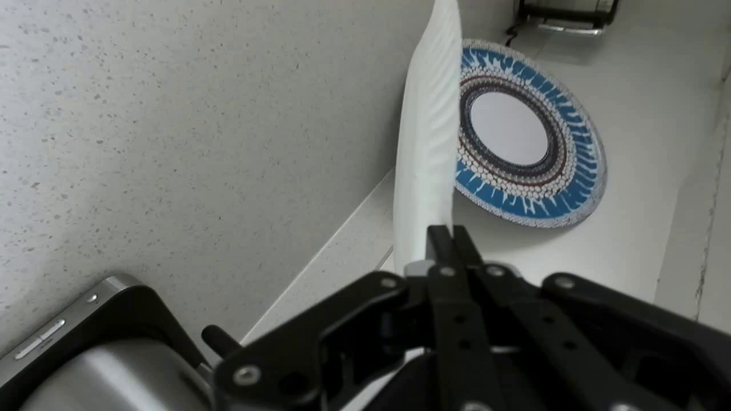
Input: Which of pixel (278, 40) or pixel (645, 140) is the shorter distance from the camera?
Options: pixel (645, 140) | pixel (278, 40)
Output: pixel (278, 40)
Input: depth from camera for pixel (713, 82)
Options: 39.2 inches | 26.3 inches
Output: 39.2 inches
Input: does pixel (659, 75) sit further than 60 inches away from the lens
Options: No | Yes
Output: No
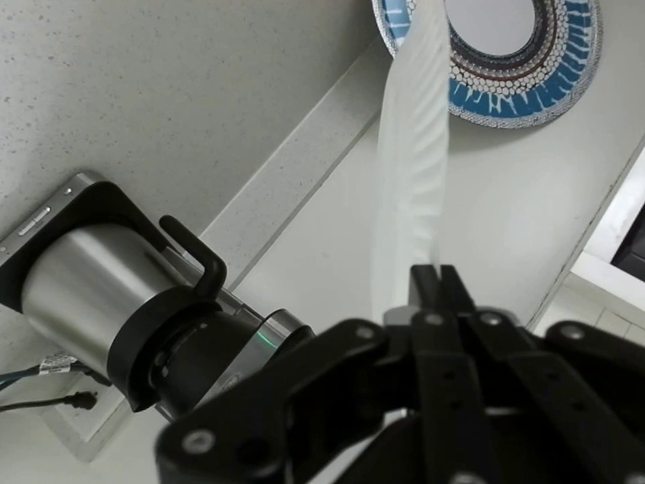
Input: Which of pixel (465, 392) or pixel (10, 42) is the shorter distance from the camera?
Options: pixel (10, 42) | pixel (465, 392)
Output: pixel (465, 392)
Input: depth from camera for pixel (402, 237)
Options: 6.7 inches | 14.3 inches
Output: 6.7 inches
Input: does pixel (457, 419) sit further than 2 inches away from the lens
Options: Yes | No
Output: Yes
